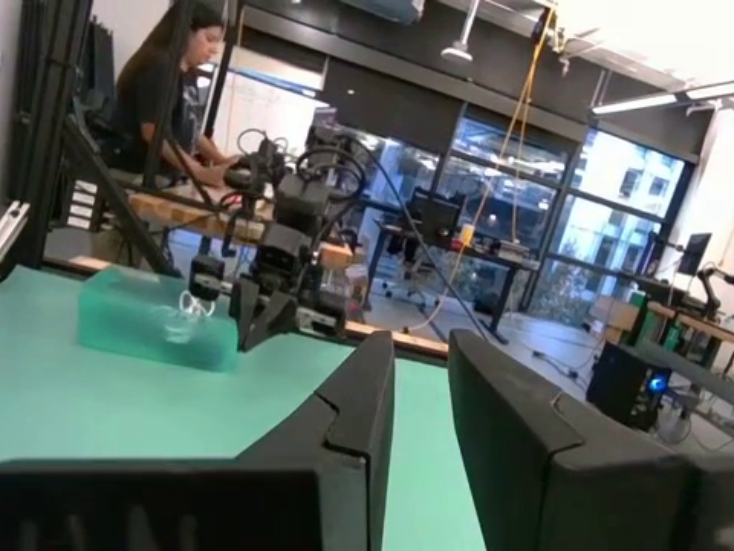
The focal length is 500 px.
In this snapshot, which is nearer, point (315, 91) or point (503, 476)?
point (503, 476)

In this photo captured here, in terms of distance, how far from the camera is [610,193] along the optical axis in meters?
4.69

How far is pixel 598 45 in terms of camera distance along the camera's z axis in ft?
13.81

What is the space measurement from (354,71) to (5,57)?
247.6 cm

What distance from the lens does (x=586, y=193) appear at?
15.319 ft

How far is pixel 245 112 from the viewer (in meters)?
4.20

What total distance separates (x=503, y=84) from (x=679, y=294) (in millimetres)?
2324

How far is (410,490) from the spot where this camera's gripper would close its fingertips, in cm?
39.3

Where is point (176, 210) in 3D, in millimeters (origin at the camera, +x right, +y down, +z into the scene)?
(-616, -211, 1632)

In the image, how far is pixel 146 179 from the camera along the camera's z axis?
1.82m

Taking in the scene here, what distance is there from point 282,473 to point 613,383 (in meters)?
3.80

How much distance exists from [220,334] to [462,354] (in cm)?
52.4

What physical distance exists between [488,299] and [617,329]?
3.657ft

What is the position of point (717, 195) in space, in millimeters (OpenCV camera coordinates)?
(3218, -735, 4406)

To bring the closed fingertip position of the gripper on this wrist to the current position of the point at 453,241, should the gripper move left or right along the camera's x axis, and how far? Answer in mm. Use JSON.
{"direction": "right", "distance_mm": 697}

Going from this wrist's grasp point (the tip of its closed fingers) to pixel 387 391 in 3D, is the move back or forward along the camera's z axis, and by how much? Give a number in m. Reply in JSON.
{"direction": "back", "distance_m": 0.029}

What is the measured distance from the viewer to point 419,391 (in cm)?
68.7

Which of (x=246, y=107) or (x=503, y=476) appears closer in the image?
(x=503, y=476)

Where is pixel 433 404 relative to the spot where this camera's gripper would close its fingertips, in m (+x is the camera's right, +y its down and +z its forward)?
(0.075, 0.154, 0.551)

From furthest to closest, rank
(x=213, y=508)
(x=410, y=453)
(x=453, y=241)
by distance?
1. (x=453, y=241)
2. (x=410, y=453)
3. (x=213, y=508)

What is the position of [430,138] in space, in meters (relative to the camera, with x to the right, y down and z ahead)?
(0.574, -1.230, 4.445)

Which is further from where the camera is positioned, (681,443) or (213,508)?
(681,443)

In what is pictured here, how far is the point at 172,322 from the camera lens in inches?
22.30

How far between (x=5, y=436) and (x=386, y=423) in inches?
16.71

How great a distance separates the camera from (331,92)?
4.32 m

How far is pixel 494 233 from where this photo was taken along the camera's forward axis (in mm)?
4642

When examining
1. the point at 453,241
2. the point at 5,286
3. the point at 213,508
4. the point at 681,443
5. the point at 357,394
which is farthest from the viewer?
the point at 453,241
